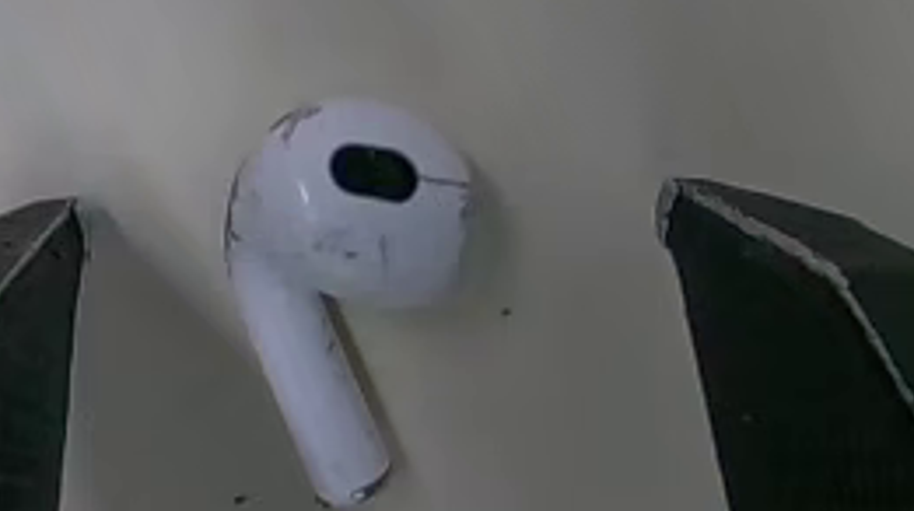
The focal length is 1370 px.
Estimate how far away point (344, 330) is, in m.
0.103
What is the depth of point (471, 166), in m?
0.103
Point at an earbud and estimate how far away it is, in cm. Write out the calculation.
Location: (351, 201)
Opposite edges: (282, 411), (387, 106)
Span in pixels = √((387 - 282)² + (411 - 106)²) = 323 px
Real span ≈ 2.4 cm
Distance from the camera = focal length · real span / span in pixels = 1370 · 2.4 / 323 = 10.2 cm
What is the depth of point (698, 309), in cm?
10.0
